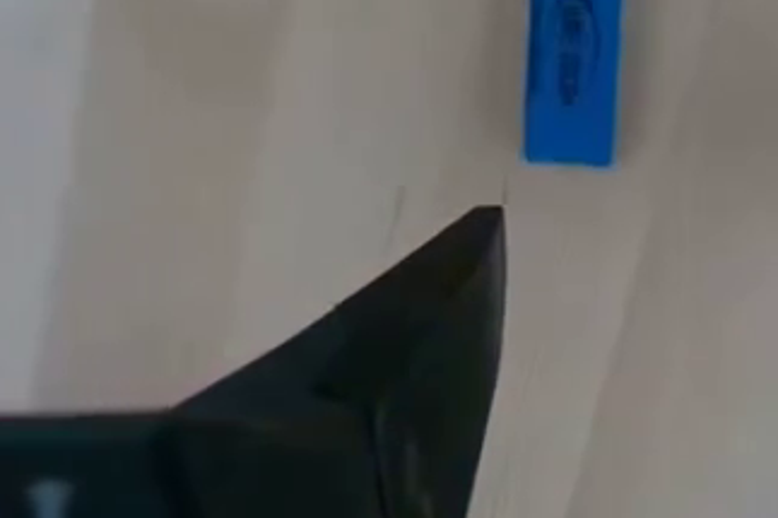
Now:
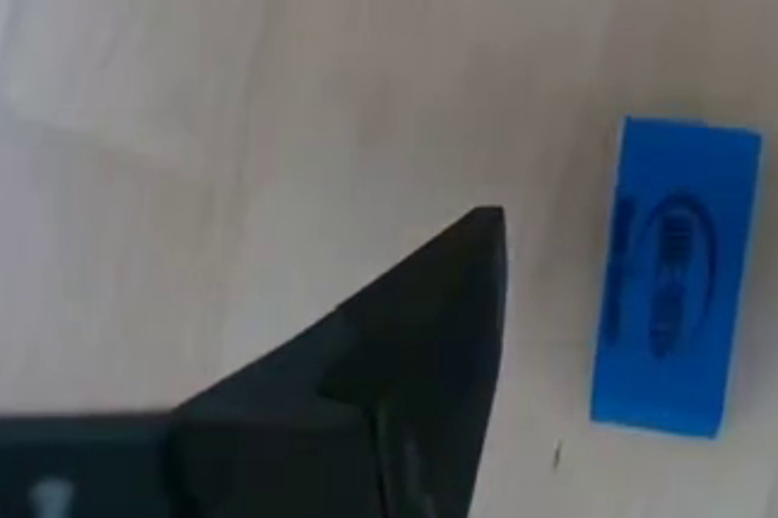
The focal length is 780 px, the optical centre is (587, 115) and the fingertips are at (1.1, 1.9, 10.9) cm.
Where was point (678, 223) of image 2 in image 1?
[572, 10]
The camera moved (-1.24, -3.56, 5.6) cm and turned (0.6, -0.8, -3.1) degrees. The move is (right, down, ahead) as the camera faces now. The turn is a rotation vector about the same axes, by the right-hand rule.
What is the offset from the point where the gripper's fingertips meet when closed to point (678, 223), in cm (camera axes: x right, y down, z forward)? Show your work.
Same point in image 1: (572, 10)
Lens distortion: small
Corrected for the turn = (572, 10) rotated by (-0.6, 0.8, 3.1) degrees = (588, 18)
Parallax in y = 18 - 223 = -205 px
Pixels from centre = 18 - 115 = -97 px
Depth = (focal length * move down - pixels from centre * move ahead) / parallax = (780 * (-3.56) - (-97) * 5.6) / (-205) = (-2776.8 - (-543.2)) / (-205) = -2233.6 / (-205) = 10.9 cm
Right of the camera = (x - centre x) * depth / focal length = (678 - 587) * 10.9 / 780 = 1.3 cm
Down from the camera = (y - centre y) * depth / focal length = (223 - 115) * 10.9 / 780 = 1.5 cm
From the fingertips = (right, down, depth) - fingertips = (1.3, 1.5, 10.9) - (1.1, 1.9, 10.9) = (0.2, -0.4, 0.0) cm
Between the fingers? yes
